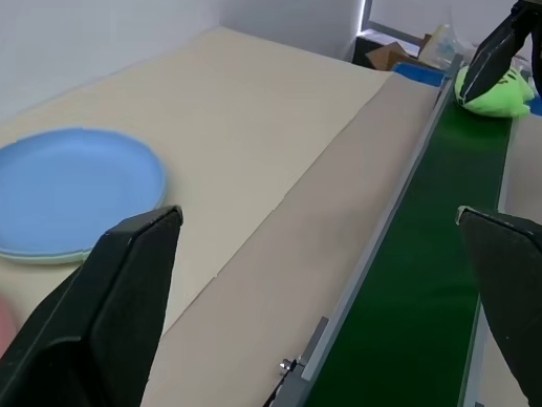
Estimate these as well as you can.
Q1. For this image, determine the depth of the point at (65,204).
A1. Estimated at 0.425 metres.

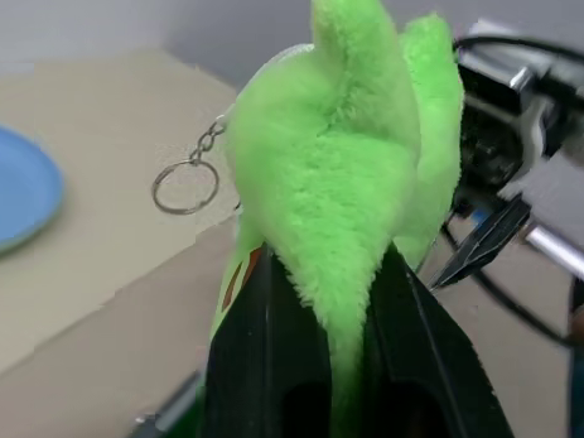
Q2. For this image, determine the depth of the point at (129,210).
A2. Estimated at 0.510 metres.

